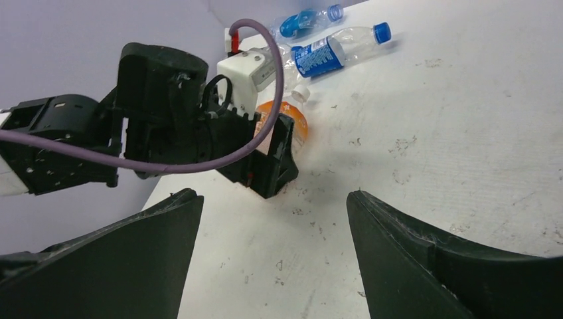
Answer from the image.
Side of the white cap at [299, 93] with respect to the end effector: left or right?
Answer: Right
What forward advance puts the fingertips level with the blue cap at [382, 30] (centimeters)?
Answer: 36.9 centimeters
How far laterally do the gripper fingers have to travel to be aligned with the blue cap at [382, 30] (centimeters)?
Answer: Right by 16.8 centimeters
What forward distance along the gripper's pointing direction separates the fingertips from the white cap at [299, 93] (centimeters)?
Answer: 34.3 centimeters
